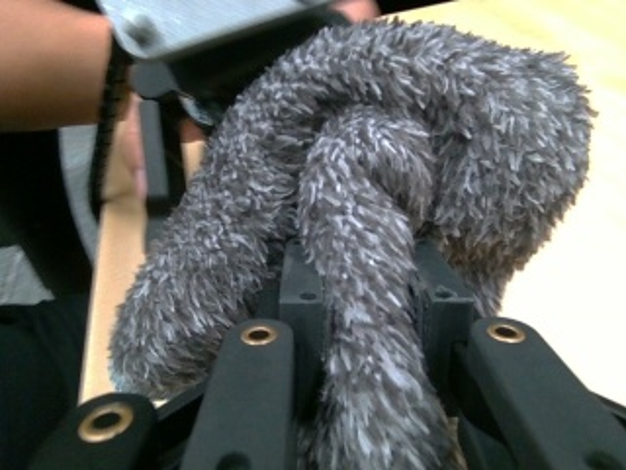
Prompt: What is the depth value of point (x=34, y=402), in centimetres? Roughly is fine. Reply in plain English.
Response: The z-distance from the camera to point (x=34, y=402) is 25 centimetres.

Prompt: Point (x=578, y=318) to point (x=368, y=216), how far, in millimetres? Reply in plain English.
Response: A string stretched from point (x=578, y=318) to point (x=368, y=216) would measure 180 millimetres.

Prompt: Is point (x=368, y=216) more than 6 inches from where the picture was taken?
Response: No

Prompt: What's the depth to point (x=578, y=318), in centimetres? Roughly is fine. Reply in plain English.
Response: Seen from the camera, point (x=578, y=318) lies at a depth of 21 centimetres.

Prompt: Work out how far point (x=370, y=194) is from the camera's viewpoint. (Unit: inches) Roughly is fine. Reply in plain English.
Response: The camera is separated from point (x=370, y=194) by 3 inches.

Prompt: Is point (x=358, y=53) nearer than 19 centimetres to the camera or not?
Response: Yes

